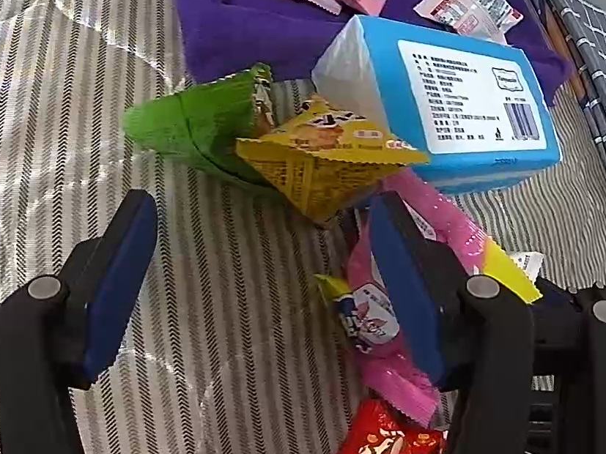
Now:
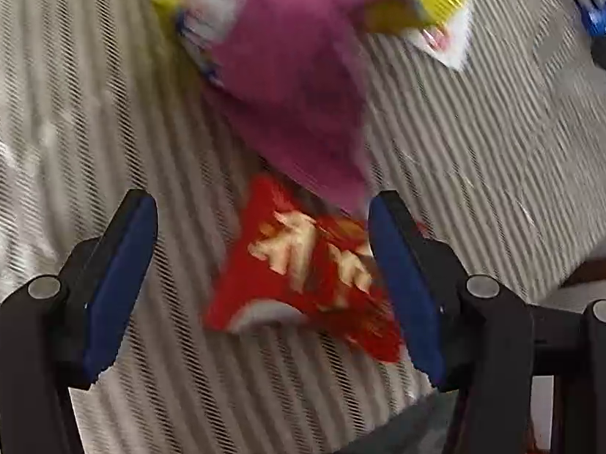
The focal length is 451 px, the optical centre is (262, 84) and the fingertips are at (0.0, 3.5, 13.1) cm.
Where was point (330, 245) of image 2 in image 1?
[410, 450]
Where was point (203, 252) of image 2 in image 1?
[321, 440]
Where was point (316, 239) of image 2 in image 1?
[402, 446]
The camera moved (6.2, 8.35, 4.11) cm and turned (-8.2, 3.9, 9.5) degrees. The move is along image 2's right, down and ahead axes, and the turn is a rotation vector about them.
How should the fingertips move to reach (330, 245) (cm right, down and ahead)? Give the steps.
Same point in image 1: (410, 450)
Lens distortion: too large to triangulate
Depth by eye ≈ 13.6 cm
Right of the camera ≈ 2.2 cm
Down from the camera ≈ 5.1 cm
Offset = (right, down, depth) − fingertips = (2.2, 5.1, 13.6) − (0.0, 3.5, 13.1) = (2.2, 1.6, 0.5) cm
Is that point where the fingertips would close? maybe
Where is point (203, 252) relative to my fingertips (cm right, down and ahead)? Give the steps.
Same point in image 1: (321, 440)
Lens distortion: too large to triangulate
Depth by eye ≈ 14.2 cm
Right of the camera ≈ -2.0 cm
Down from the camera ≈ 5.6 cm
Offset = (right, down, depth) − fingertips = (-2.0, 5.6, 14.2) − (0.0, 3.5, 13.1) = (-2.0, 2.1, 1.1) cm
Is that point where the fingertips would close? no
